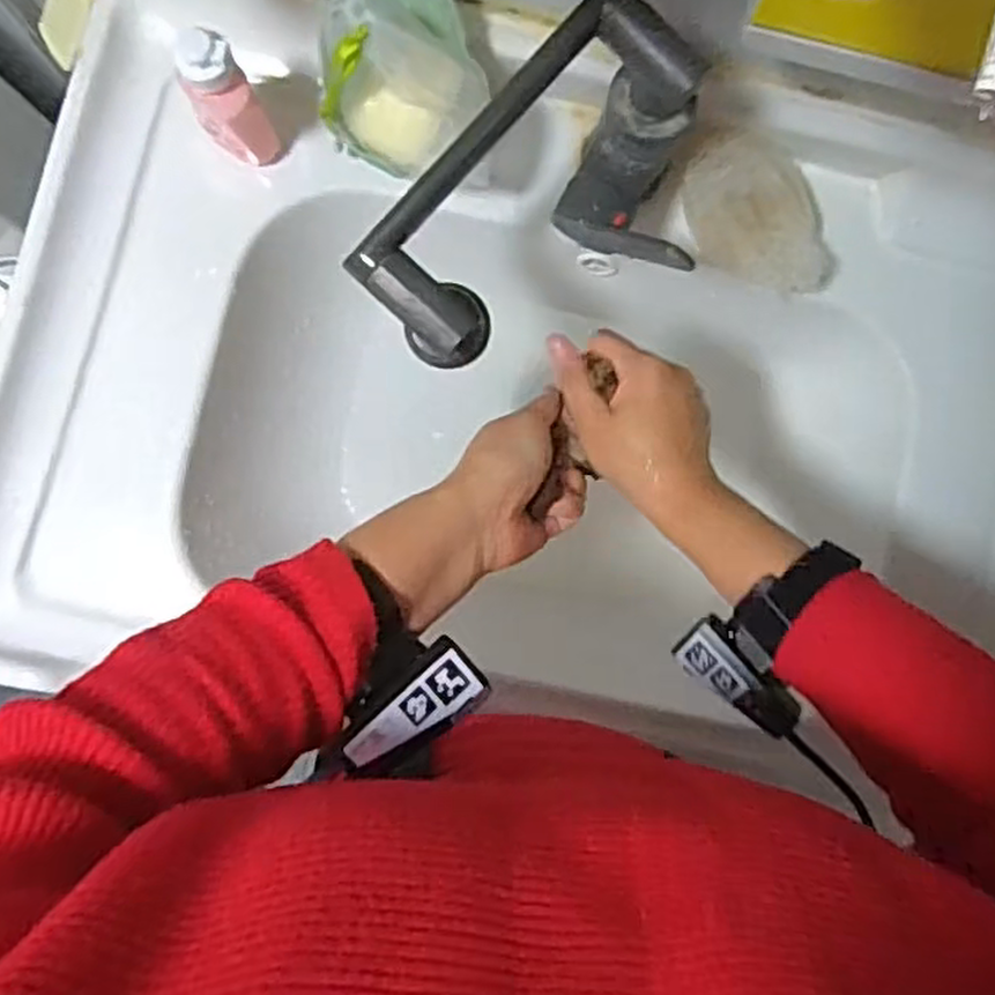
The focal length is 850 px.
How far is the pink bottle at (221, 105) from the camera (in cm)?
50.4
